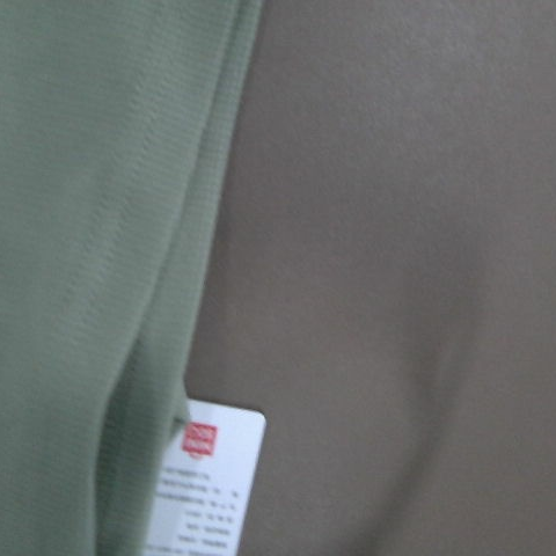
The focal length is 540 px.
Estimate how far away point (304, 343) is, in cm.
18.4
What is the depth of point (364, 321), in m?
0.187
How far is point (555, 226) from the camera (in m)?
0.194
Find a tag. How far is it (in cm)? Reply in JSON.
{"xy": [203, 491], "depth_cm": 18.3}
